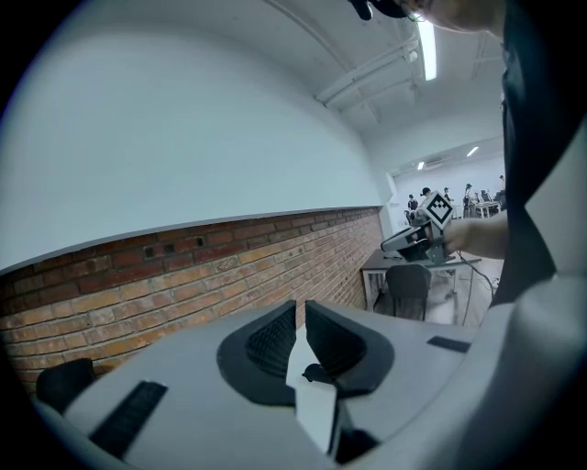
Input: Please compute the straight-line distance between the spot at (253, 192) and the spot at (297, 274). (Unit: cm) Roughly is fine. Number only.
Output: 54
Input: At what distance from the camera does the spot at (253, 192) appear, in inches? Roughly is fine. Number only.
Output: 21
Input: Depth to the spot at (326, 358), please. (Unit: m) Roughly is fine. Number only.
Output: 0.08
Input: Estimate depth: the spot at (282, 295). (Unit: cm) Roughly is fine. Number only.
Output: 73
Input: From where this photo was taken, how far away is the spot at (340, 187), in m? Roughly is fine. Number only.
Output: 1.13
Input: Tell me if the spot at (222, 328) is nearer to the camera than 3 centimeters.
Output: no
